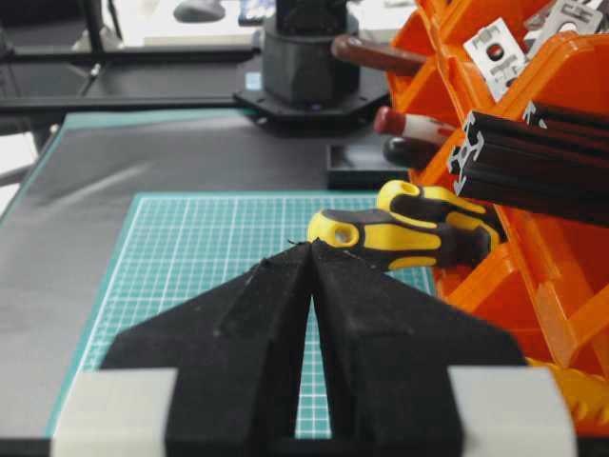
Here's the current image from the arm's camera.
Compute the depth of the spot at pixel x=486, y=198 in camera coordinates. about 181 millimetres
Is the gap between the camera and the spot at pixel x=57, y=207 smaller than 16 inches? no
